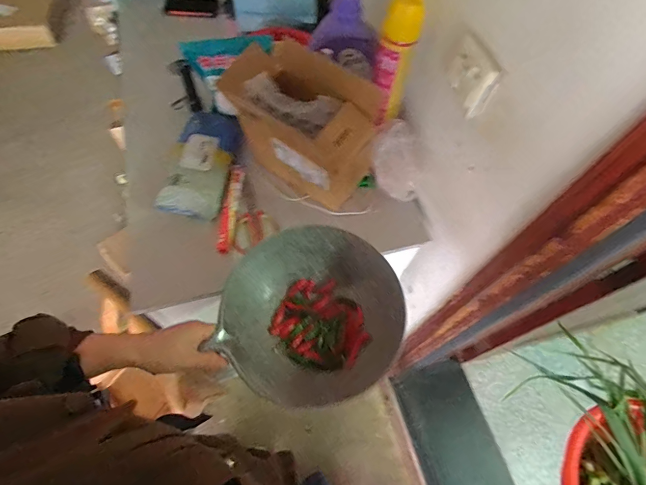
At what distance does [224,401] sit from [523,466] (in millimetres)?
1035

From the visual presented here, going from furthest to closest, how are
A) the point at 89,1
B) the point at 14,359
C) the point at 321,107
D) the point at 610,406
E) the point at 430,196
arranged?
the point at 89,1, the point at 430,196, the point at 321,107, the point at 610,406, the point at 14,359

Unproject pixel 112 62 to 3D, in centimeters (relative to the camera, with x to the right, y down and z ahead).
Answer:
(-119.7, -102.3, 210.5)

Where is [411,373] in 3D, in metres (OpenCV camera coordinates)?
(0.324, 0.479, 1.354)

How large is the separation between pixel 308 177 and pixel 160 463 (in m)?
0.561

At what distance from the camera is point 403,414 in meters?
1.317

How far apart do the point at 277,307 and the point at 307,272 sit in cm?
6.7

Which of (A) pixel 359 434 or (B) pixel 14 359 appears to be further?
(A) pixel 359 434

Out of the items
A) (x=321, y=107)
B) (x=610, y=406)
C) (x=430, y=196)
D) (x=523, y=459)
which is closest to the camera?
(x=610, y=406)

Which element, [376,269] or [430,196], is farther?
[430,196]

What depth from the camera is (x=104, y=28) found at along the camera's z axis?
205.5 cm

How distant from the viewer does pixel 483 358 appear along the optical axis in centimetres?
136.4

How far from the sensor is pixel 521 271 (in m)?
0.543

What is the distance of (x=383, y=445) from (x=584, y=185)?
3.823 feet

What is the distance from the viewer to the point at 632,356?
1.442 metres

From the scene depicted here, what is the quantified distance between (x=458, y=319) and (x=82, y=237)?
1.508m

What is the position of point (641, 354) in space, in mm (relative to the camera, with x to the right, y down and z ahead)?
(1241, 436, 1440)

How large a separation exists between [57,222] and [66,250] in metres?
0.142

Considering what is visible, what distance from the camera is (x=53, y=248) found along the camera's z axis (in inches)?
60.22

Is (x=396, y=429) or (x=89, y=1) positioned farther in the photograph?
(x=89, y=1)

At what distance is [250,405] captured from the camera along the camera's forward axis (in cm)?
131.8

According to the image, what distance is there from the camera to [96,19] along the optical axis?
6.897 ft

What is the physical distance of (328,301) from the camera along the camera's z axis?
0.540m
